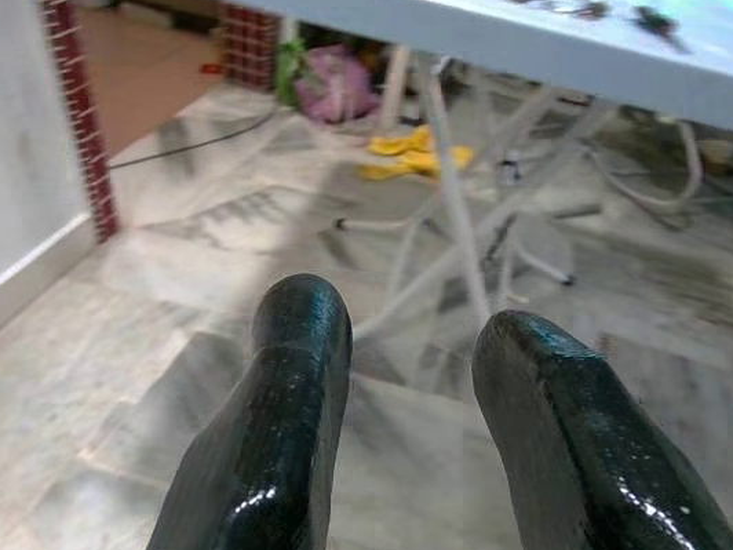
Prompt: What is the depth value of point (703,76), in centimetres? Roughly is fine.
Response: It's about 44 cm away.

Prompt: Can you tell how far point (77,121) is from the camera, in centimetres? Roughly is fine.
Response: About 109 cm from the camera.

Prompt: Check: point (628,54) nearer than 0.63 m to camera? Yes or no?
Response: Yes.

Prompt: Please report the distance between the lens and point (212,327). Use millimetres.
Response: Roughly 1129 mm from the viewpoint.

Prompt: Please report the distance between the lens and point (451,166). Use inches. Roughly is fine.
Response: Depth: 31 in.

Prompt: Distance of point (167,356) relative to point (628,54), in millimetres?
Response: It comes to 909 mm.

